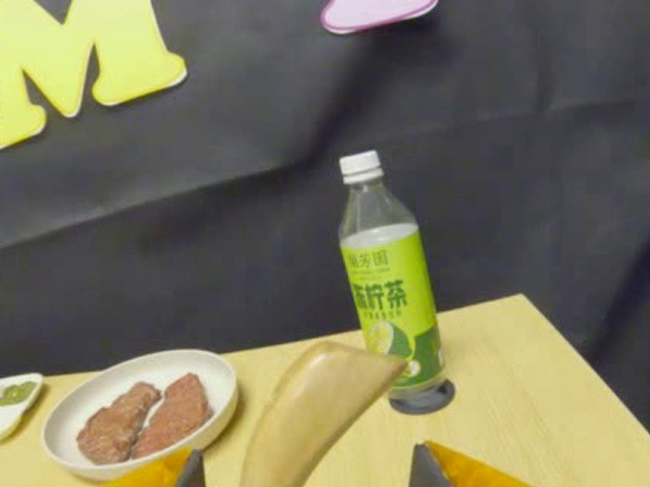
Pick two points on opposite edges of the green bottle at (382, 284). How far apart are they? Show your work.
Actual size ≈ 6.1 cm
Edge pixels: (351, 291), (427, 275)
Size in pixels = √((427 - 351)² + (291 - 275)²) = 78 px
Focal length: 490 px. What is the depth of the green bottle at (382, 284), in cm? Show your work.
Depth = focal length · actual size / size in pixels = 490 · 6.1 / 78 = 38.3 cm
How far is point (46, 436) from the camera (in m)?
0.40
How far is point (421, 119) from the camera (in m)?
0.64
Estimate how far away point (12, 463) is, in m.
0.40
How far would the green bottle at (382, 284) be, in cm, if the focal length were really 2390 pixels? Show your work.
Depth = focal length · actual size / size in pixels = 2390 · 6.1 / 78 = 186.9 cm
